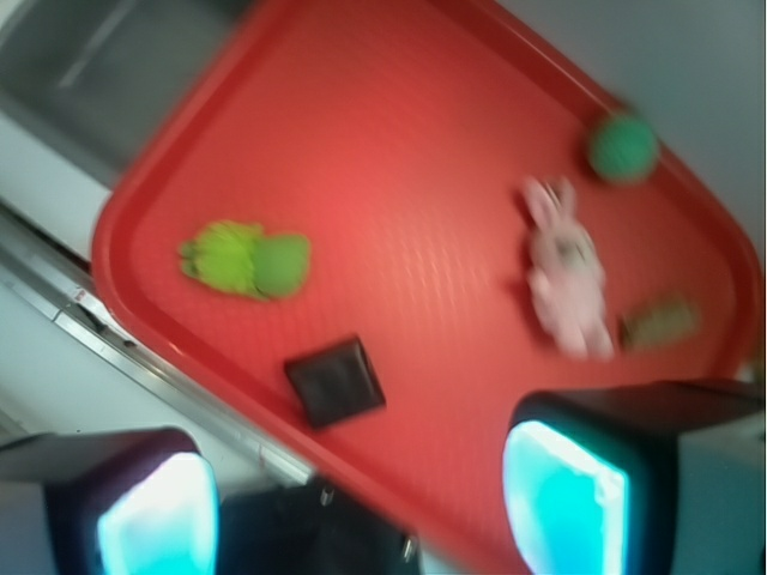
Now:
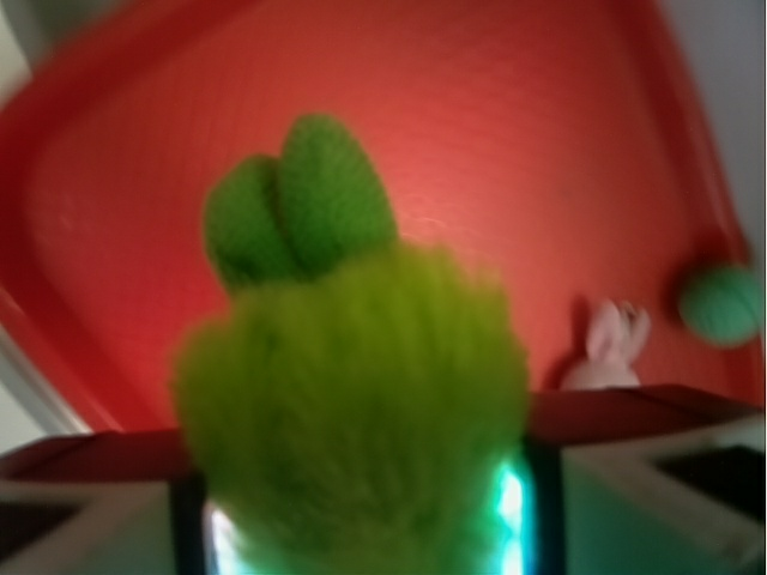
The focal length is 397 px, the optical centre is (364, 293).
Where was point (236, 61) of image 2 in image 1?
[247, 134]
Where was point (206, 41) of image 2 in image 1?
[225, 129]
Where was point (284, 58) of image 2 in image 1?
[275, 120]
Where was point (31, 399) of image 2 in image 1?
[179, 404]
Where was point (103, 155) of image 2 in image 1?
[185, 220]
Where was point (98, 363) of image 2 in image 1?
[220, 359]
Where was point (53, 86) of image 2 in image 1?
[142, 188]
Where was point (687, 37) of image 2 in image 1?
out of view
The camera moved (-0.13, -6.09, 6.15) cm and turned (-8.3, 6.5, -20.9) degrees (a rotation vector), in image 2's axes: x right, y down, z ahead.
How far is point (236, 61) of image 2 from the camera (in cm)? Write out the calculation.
Same point in image 1: (247, 134)
Lens distortion: too large to triangulate
Depth ≈ 14.6 cm
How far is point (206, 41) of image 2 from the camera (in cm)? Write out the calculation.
Same point in image 1: (225, 129)
Lens distortion: too large to triangulate
Depth ≈ 14.2 cm
